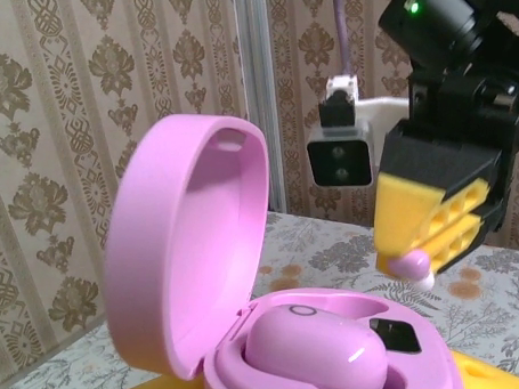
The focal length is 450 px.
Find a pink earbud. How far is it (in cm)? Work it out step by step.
Position in the image: (325, 350)
Opposite edges: (252, 327), (386, 371)
Size in the image = √((386 − 252)² + (371 − 327)²) = 141 px
Real size ≈ 2.2 cm
Distance from the camera = focal length × real size / size in the image = 450 × 2.2 / 141 = 7.0 cm
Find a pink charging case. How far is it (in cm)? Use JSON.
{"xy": [153, 308], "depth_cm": 6.0}
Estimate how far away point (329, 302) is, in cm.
9.6
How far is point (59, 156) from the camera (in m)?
0.52
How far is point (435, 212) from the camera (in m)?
0.21
